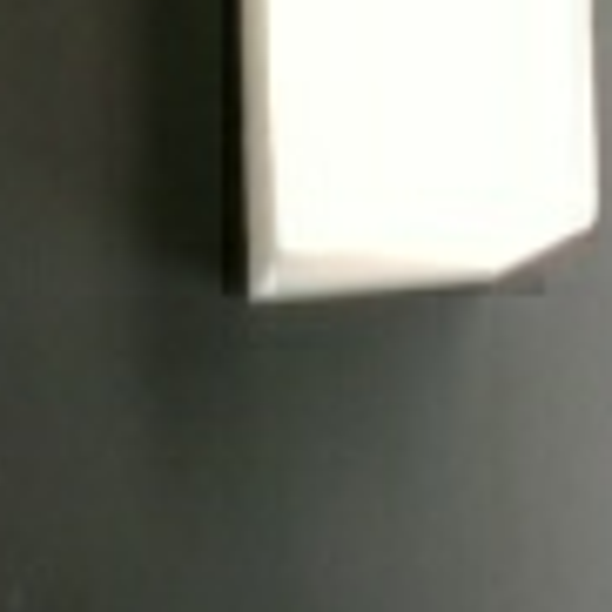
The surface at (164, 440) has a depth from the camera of 12.4 cm.
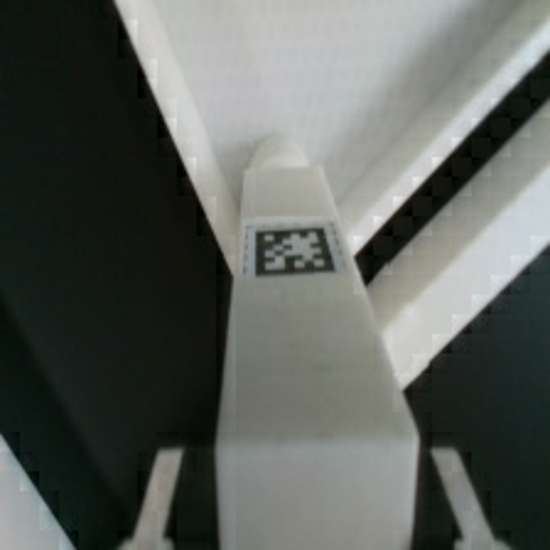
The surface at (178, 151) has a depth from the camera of 18.3 cm.
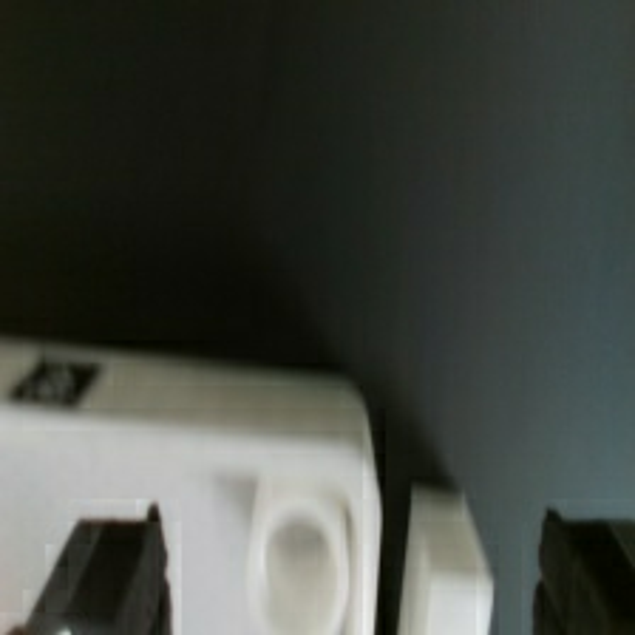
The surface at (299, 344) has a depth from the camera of 16.5 cm.
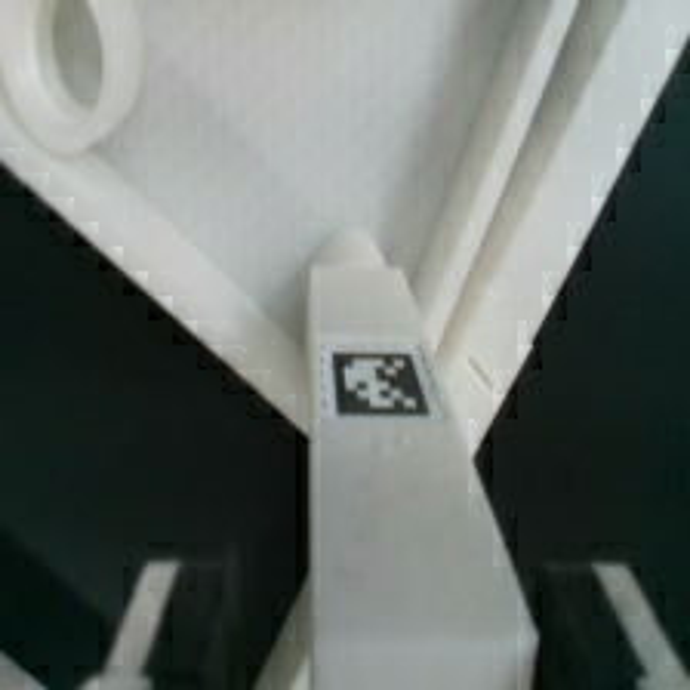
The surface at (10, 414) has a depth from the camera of 19.1 cm.
